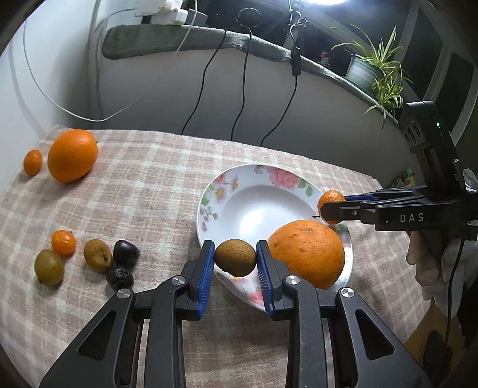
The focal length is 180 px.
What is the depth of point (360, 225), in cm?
26.0
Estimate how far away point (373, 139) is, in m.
0.464
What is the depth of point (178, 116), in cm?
39.5
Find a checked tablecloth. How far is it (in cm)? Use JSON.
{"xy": [155, 185], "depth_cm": 20.5}
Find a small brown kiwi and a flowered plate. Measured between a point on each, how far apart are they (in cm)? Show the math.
Small brown kiwi: pixel (236, 257), depth ~ 10.6 cm
Flowered plate: pixel (239, 185), depth ~ 20.8 cm
Gap in the image plane ~ 5.0 cm
Depth gap = 20.8 - 10.6 = 10.2 cm
Straight-line distance = sqrt(gap in the image plane**2 + depth gap**2) = sqrt(5.0**2 + 10.2**2) = 11.4 cm
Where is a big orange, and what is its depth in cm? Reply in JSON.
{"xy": [308, 254], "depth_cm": 11.9}
